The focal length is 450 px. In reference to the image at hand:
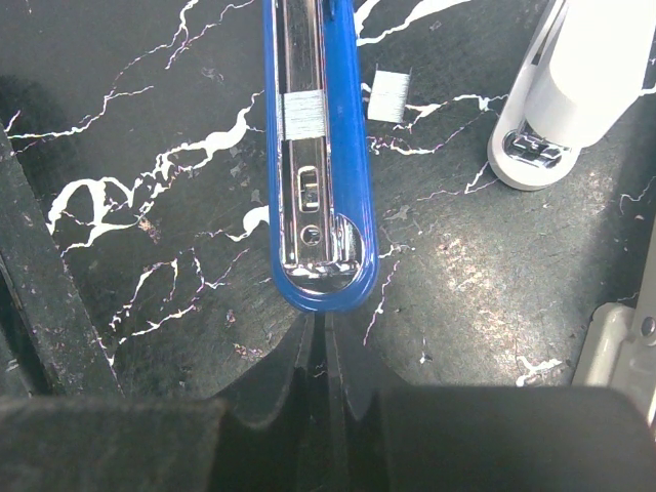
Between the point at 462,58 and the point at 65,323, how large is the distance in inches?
7.46

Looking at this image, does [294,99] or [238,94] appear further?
[238,94]

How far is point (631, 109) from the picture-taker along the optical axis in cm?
15.0

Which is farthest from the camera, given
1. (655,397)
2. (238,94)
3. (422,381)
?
(238,94)

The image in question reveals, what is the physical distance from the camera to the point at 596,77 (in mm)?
106

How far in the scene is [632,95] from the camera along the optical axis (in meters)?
0.105

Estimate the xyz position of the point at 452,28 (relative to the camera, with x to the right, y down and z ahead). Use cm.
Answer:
(4.5, -7.9, 16.1)

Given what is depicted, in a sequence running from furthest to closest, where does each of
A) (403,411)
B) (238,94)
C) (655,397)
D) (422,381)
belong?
(238,94), (422,381), (655,397), (403,411)

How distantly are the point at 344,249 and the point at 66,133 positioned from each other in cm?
12.5

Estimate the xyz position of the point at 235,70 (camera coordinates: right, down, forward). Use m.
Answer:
(-0.035, -0.067, 0.170)

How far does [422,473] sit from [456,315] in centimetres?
12.2

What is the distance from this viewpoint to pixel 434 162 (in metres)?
0.156

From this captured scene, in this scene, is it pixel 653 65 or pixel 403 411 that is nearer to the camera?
pixel 403 411

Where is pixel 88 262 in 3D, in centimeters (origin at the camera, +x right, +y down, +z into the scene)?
(-9.2, 0.6, 16.8)

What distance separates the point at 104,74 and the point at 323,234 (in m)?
0.117

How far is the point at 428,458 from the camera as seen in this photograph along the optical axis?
33mm

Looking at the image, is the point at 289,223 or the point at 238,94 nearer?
the point at 289,223

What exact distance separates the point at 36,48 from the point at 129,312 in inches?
4.63

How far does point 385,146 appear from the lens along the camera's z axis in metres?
0.159

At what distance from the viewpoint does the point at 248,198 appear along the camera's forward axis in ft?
0.535

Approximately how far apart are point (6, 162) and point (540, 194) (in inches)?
8.78

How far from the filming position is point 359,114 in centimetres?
14.7

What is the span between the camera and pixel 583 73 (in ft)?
0.350
